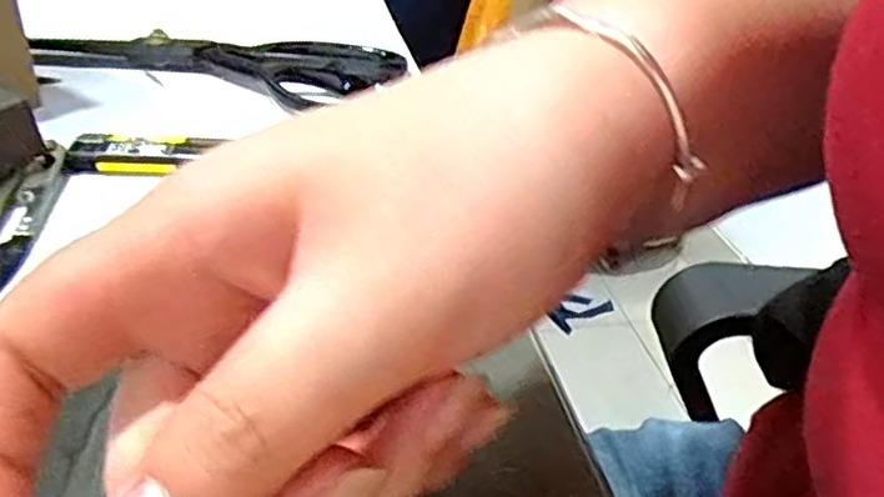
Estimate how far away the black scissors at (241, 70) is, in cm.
43.9
